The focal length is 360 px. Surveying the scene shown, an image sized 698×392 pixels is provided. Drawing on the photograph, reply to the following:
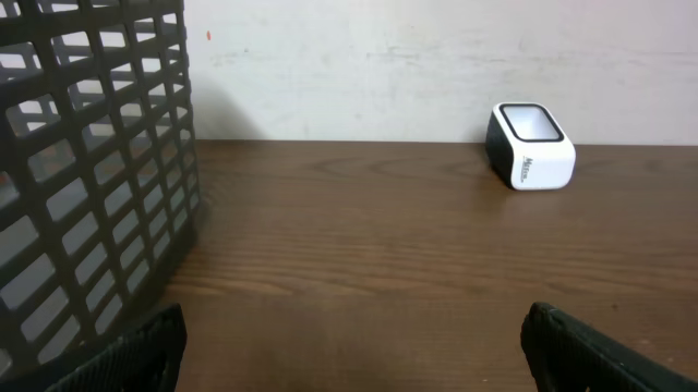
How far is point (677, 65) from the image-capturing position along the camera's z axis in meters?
0.56

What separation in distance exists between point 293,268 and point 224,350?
10.1 cm

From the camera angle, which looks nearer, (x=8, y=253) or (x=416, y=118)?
(x=8, y=253)

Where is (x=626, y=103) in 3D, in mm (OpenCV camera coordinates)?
(462, -156, 588)

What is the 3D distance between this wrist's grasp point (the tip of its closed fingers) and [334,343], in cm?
20.4

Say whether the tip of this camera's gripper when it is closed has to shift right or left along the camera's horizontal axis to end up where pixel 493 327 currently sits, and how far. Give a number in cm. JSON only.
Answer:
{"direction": "right", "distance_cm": 12.1}

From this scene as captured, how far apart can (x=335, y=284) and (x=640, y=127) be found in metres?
0.62

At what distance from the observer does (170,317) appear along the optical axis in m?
0.09

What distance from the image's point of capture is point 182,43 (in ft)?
1.00

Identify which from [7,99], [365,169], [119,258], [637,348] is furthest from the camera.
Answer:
[365,169]

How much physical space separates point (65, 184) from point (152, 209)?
0.09m

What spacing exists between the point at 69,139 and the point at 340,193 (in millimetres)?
315

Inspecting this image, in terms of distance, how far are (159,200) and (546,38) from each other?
1.878 ft

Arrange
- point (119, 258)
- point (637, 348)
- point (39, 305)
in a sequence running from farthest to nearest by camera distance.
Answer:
point (637, 348) > point (119, 258) > point (39, 305)

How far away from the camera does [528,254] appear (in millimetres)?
375

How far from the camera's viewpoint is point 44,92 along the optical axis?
169 millimetres

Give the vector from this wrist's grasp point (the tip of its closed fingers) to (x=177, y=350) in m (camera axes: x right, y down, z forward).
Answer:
(-0.045, 0.007, -0.002)

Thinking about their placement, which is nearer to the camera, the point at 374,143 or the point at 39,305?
the point at 39,305

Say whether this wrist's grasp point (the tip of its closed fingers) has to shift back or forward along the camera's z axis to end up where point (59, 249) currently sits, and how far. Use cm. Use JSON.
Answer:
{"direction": "forward", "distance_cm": 9.1}

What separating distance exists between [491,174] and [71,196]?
0.49m

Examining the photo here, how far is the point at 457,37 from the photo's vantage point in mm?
532

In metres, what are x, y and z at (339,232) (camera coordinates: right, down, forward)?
(-0.013, 0.040, 0.400)

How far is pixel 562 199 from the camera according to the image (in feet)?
1.53

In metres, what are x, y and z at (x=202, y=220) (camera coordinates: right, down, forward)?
(-0.175, 0.028, 0.415)

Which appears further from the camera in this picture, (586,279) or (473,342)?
(586,279)

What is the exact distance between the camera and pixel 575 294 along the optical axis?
0.33 meters

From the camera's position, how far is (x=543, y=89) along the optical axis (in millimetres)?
574
